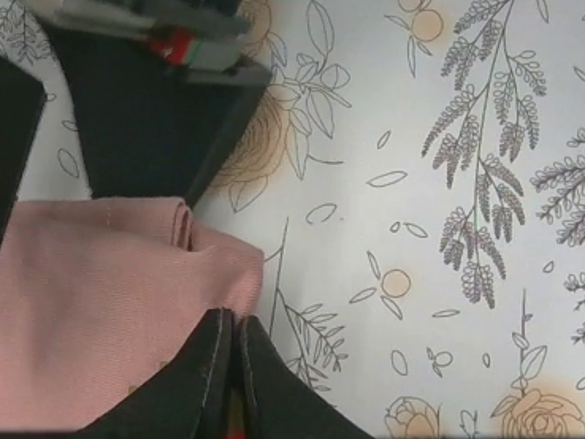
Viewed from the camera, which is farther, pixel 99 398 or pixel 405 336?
pixel 405 336

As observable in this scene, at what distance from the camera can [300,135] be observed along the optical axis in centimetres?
21.5

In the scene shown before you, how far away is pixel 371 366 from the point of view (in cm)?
20.2

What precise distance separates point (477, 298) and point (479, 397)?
31 mm

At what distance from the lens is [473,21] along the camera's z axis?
22.0 centimetres

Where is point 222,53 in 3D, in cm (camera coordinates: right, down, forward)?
(-1.9, -4.4, 16.5)

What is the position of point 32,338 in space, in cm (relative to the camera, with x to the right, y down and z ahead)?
(-7.0, 3.2, 16.1)

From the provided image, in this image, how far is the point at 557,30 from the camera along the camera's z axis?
21.9 cm

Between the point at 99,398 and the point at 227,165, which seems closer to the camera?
the point at 99,398

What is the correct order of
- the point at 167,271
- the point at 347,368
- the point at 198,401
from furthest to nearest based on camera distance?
1. the point at 347,368
2. the point at 167,271
3. the point at 198,401

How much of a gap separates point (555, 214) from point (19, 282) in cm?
16.7

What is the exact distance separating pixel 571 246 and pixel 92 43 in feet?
0.544

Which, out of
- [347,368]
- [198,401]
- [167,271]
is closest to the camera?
[198,401]

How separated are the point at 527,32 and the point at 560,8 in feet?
0.045

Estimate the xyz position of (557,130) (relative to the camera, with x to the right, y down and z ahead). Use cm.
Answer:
(8.6, -2.9, 21.3)

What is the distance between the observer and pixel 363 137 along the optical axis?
215 millimetres

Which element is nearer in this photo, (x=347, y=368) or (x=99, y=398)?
(x=99, y=398)

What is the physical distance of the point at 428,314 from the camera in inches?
8.05

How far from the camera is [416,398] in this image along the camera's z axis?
20.0 cm

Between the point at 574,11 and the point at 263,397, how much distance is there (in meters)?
0.188

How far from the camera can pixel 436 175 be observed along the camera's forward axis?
21.2 centimetres

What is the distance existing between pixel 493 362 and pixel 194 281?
108 millimetres

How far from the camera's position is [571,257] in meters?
0.206
